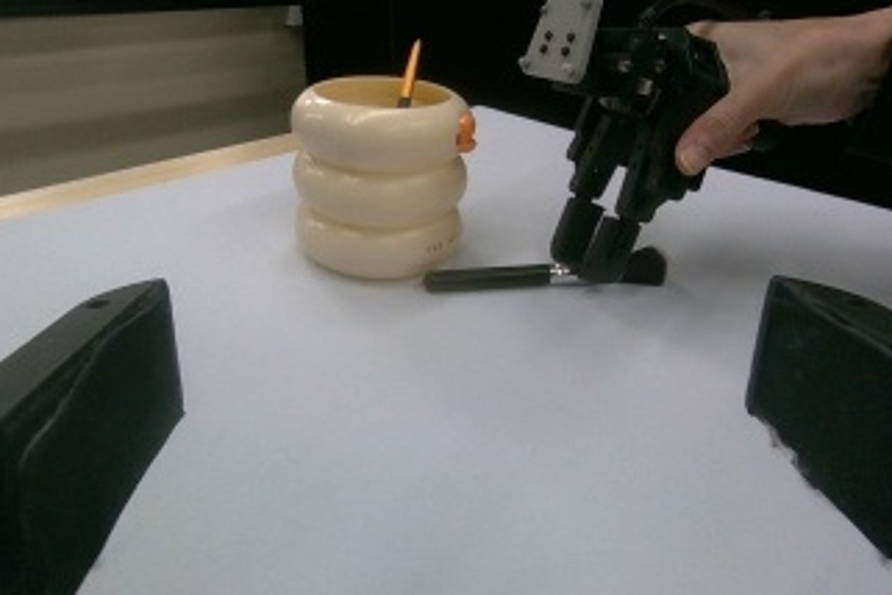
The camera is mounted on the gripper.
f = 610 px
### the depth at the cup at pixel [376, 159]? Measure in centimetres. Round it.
Maybe 31 cm.

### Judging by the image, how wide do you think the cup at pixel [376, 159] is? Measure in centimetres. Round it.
roughly 10 cm

